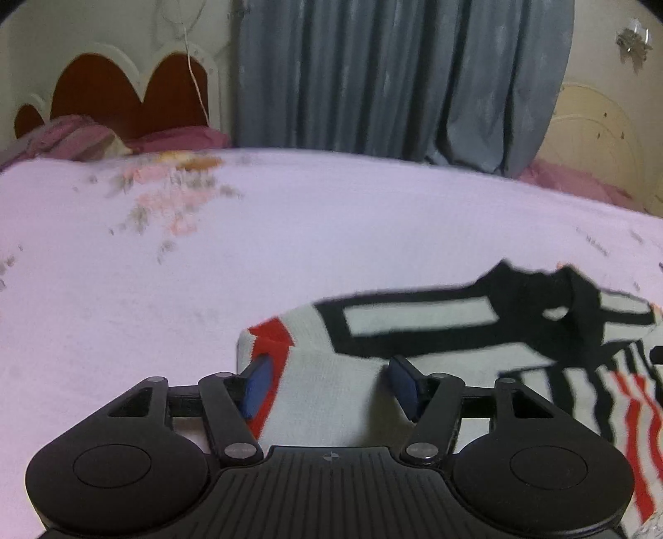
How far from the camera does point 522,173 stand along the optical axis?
50.94 inches

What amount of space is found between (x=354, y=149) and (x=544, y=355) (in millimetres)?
1385

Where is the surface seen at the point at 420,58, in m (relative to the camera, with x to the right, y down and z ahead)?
(0.403, -1.042, 1.045)

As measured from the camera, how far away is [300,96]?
1175mm

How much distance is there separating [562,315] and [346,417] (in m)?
0.20

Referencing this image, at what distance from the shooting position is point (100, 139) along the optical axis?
0.93 metres

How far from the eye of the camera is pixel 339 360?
0.16 meters

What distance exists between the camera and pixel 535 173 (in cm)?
126.0

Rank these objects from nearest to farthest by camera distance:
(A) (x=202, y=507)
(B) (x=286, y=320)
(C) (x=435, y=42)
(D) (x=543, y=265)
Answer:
(A) (x=202, y=507) → (B) (x=286, y=320) → (D) (x=543, y=265) → (C) (x=435, y=42)

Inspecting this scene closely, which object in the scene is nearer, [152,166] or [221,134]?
[152,166]

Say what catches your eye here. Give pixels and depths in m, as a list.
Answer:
- bed sheet [207,270]: 0.207 m
- red-and-white headboard [124,91]: 1.021 m
- small white knit garment [414,327]: 0.181 m

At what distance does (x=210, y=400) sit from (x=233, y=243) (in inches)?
6.41

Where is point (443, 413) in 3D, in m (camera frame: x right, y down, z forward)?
(0.032, 0.034, 0.079)

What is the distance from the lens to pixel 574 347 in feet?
0.57

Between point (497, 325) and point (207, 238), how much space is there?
0.733 feet

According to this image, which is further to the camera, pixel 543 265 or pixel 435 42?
pixel 435 42

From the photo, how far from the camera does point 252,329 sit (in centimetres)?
16.6

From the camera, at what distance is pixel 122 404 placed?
0.08 metres
